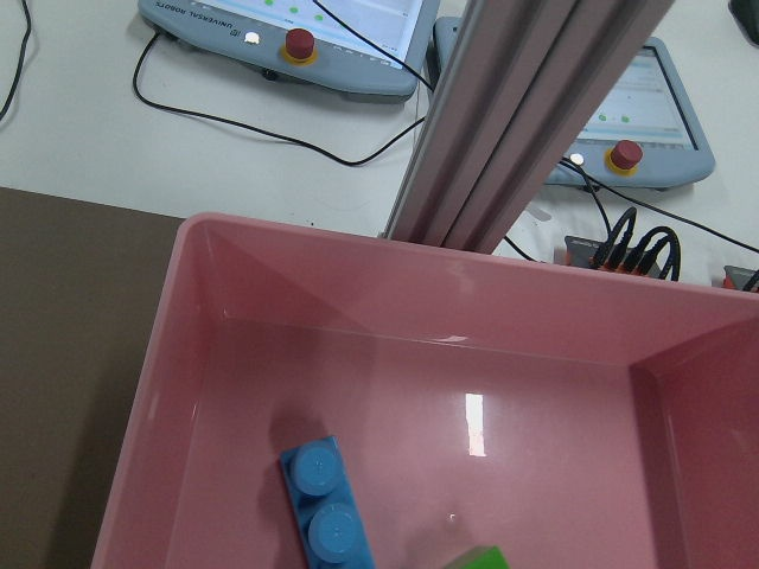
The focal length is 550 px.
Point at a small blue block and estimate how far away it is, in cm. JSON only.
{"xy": [330, 526], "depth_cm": 27.1}
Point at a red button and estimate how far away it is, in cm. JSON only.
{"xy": [299, 40], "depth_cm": 55.3}
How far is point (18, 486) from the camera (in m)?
0.286
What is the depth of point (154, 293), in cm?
34.8
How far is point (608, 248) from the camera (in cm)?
51.2
